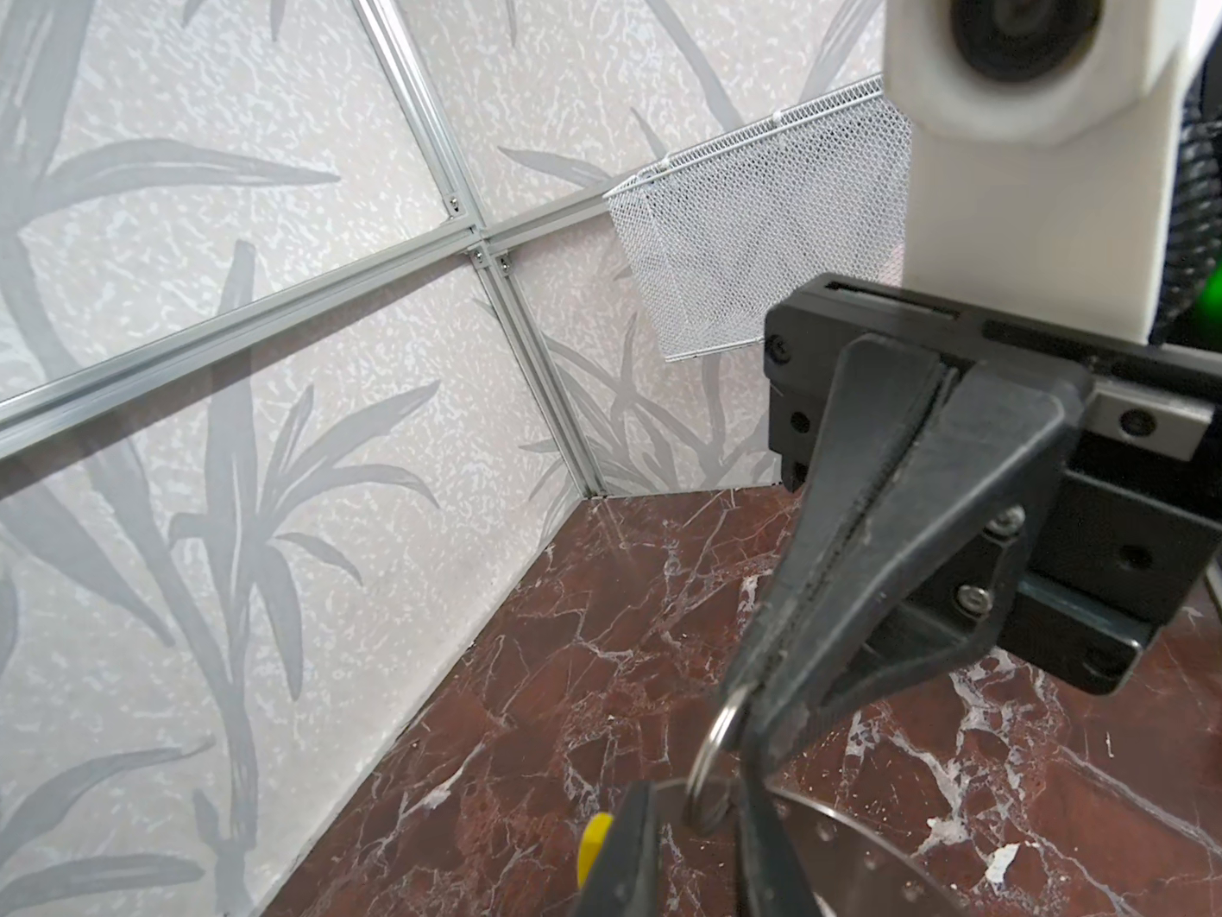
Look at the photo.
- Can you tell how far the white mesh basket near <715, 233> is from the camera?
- Approximately 637 mm.
